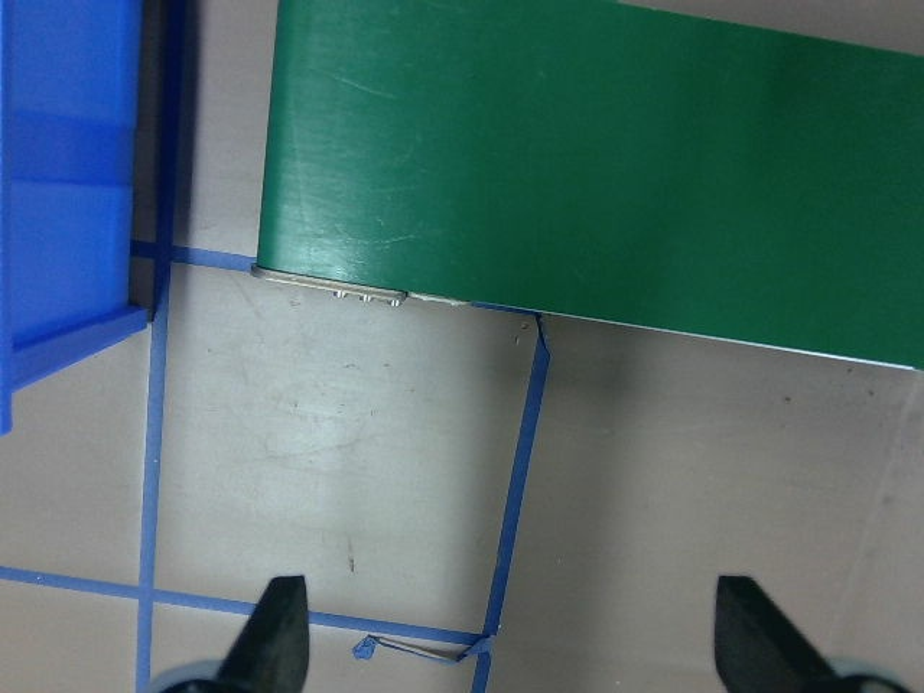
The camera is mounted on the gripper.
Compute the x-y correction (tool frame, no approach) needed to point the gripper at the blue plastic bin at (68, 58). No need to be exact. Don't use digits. left: twenty centimetres / up: eighteen centimetres
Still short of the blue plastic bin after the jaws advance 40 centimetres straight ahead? nope
